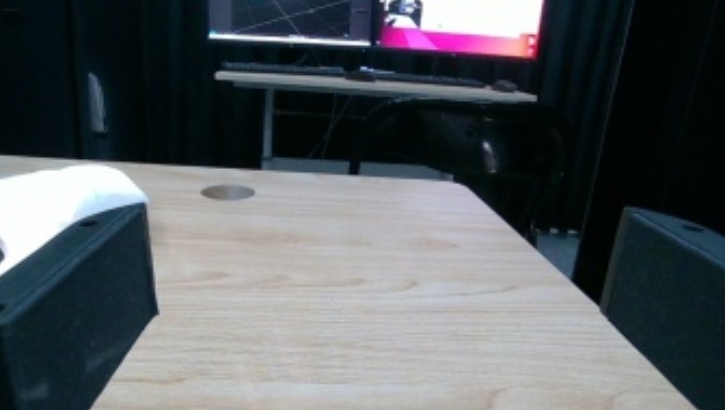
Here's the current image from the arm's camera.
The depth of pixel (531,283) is 1.0 feet.
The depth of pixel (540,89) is 7.1 feet.
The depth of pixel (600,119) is 7.5 feet.
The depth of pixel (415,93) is 4.8 feet.
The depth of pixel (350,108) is 6.7 feet.
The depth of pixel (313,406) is 0.6 feet.
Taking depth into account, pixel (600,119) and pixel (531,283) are 7.4 feet apart.
